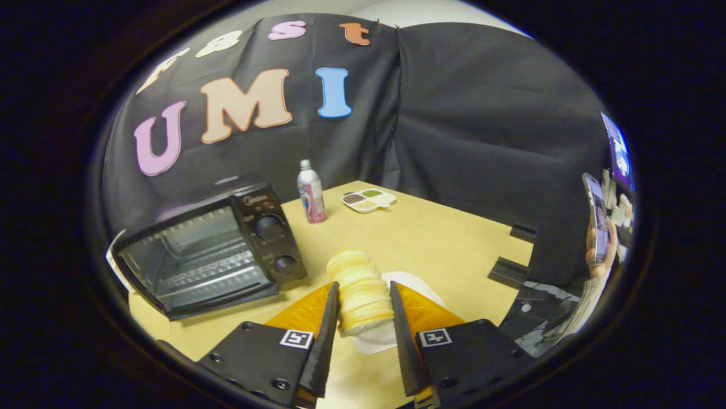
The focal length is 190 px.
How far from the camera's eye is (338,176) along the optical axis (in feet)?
2.750

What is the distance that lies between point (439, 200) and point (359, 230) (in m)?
0.638

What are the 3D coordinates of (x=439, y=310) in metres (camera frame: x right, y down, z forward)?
(0.042, 0.066, 0.088)

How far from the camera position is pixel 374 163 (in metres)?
0.976

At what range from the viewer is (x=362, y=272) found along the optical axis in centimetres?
13.7

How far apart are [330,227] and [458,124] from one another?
763 millimetres

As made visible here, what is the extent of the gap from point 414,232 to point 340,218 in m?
0.214

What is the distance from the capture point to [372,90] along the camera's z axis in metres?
0.739

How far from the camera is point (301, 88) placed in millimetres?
566

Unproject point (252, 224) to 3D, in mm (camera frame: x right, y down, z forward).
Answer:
(-146, 19, 205)

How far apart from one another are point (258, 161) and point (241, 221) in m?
0.534

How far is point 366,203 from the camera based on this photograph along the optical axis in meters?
0.572

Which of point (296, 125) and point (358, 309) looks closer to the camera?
point (358, 309)

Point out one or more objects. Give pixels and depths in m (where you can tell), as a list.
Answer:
- white divided dish [368,200]: 0.593 m
- black toaster oven [210,256]: 0.295 m
- pink-and-white bottle [311,198]: 0.486 m
- phone [598,227]
- white plate [421,288]
- tan table [442,239]: 0.391 m

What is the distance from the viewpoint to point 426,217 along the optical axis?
0.485 m

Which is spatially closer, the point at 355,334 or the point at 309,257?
the point at 355,334

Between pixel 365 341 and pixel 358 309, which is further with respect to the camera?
pixel 365 341

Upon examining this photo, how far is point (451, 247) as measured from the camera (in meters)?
0.361
